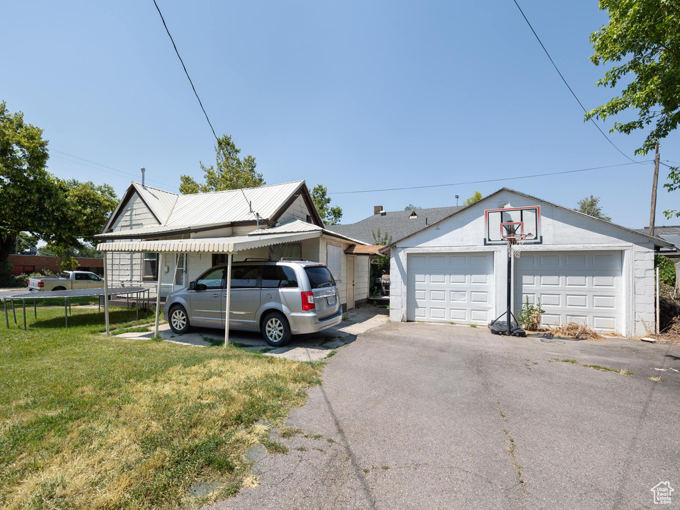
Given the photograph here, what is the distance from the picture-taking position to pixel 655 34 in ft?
23.8

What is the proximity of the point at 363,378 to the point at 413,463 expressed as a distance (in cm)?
238

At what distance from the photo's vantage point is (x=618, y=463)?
9.45ft

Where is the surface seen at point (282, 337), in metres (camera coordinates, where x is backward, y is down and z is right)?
(-7.22, 1.87, -1.30)

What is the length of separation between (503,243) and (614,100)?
4461mm

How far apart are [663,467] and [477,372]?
274 cm

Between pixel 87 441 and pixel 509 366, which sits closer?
pixel 87 441

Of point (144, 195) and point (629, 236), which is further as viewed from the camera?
point (144, 195)

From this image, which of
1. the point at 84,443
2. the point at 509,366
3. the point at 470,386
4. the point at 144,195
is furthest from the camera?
the point at 144,195

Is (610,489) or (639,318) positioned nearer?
(610,489)

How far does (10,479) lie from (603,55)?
13099 millimetres

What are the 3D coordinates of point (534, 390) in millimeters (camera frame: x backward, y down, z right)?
(-4688, 1998, 2868)

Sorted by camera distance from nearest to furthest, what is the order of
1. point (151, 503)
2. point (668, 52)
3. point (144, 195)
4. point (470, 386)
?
point (151, 503)
point (470, 386)
point (668, 52)
point (144, 195)

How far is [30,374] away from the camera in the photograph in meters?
4.85

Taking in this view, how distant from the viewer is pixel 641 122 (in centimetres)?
820

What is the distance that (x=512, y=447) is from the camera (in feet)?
10.3

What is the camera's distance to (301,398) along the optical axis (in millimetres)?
4285

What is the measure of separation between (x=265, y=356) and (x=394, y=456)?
12.7 ft

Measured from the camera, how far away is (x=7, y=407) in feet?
12.1

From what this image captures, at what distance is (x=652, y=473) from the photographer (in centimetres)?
274

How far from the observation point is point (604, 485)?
8.49 feet

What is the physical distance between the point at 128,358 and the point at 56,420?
2.53 m

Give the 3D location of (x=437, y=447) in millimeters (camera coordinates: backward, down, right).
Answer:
(-3109, 1883, 949)
